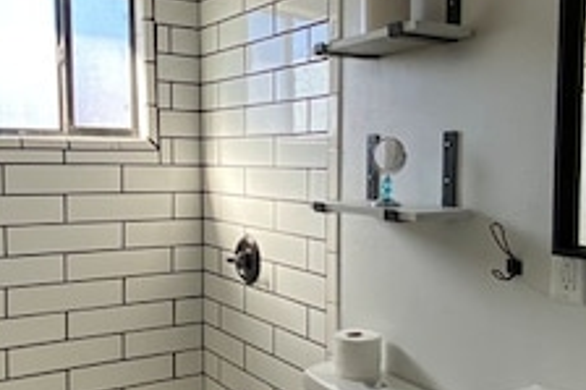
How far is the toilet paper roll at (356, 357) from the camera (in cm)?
175.8
